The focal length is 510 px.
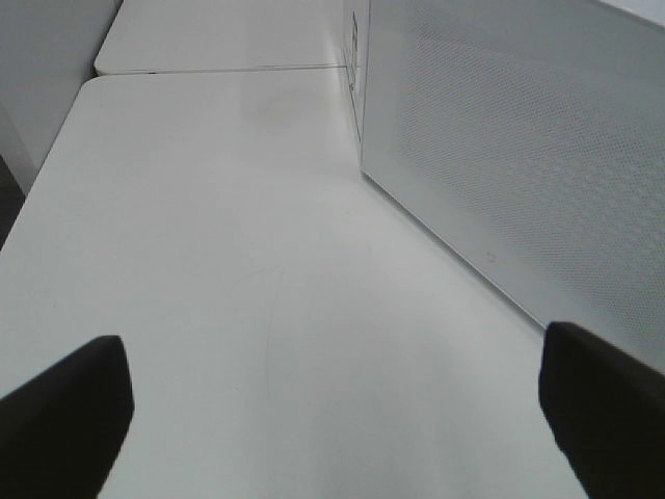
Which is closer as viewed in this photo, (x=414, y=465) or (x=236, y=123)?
(x=414, y=465)

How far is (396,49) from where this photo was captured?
42.4 centimetres

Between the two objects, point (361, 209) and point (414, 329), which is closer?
point (414, 329)

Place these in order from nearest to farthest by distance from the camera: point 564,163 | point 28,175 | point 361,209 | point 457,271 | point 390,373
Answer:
1. point 564,163
2. point 390,373
3. point 457,271
4. point 361,209
5. point 28,175

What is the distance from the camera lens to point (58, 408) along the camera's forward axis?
0.092 meters

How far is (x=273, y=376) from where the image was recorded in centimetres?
39.9

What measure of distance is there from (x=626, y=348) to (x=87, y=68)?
714mm

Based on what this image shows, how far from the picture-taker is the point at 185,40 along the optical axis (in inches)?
30.55

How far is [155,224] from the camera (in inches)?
20.26

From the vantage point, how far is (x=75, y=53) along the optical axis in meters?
0.675

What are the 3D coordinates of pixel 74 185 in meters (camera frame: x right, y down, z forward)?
(-0.275, -0.044, 0.556)

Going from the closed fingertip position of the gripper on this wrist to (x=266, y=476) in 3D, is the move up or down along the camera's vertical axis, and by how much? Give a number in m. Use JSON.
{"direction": "down", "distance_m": 0.137}

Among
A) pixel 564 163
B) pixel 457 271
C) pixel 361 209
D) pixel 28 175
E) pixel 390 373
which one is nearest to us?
pixel 564 163

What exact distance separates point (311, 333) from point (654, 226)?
0.835 feet

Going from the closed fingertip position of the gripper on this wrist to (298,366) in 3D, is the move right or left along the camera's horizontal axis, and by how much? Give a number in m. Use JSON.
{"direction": "left", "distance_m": 0.025}

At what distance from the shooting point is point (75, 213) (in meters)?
0.527

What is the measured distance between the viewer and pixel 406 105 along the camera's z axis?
443mm

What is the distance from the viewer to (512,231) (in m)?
0.400

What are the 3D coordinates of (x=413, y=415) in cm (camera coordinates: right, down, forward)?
(6.0, 13.8, 37.7)

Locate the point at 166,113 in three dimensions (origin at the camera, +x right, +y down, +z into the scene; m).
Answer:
(-0.205, -0.142, 0.646)

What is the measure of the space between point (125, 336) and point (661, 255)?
0.390 m

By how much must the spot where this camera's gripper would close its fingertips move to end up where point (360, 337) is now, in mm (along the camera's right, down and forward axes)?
(24, 59, 301)

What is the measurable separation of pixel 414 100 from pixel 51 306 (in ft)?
1.173

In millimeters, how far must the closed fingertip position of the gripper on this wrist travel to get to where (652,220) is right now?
260

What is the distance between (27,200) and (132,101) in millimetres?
193

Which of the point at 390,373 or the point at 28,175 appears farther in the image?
the point at 28,175

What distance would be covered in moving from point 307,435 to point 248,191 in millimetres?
267
